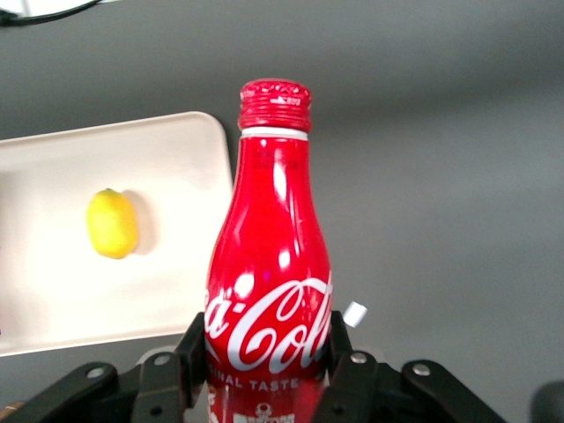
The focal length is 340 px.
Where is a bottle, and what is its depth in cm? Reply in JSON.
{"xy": [269, 290], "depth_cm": 11.2}
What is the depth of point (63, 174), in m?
0.418
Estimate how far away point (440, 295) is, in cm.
42.1
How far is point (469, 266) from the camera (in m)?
0.419
